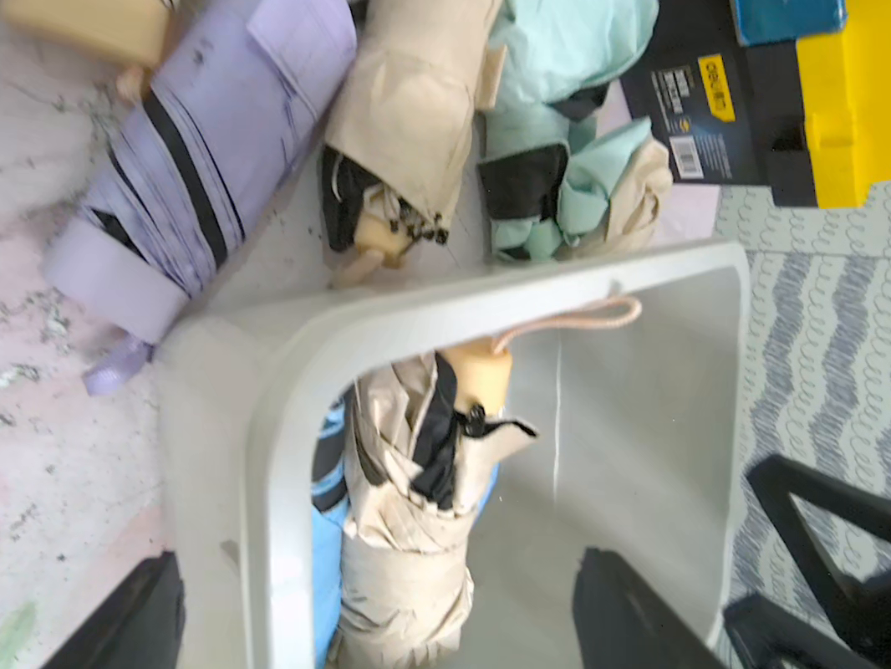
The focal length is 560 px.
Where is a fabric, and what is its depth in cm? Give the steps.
Position in the image: (216, 134)
Opposite edges: (150, 90), (278, 187)
Size in the image = √((278 - 150)² + (187 - 90)²) = 161 px
Real size ≈ 6.0 cm
Depth = focal length · real size / size in the image = 560 · 6.0 / 161 = 20.9 cm
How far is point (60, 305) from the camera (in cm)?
22.1
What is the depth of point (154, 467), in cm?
24.9
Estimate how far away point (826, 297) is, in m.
0.624
